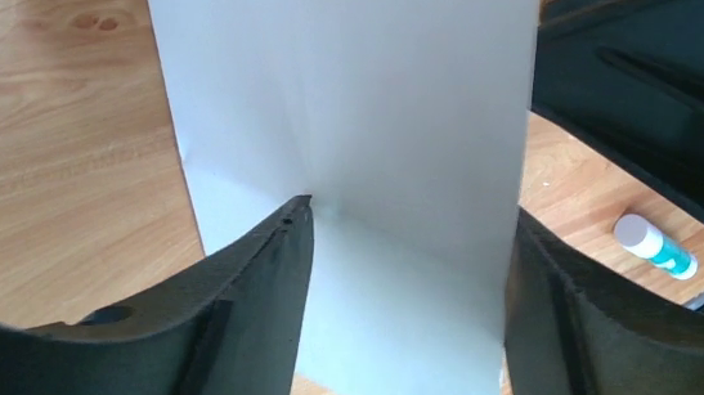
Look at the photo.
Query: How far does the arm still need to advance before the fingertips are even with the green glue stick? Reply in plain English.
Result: Approximately 0.071 metres.
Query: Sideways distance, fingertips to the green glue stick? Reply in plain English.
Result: 0.130 metres right, more or less.
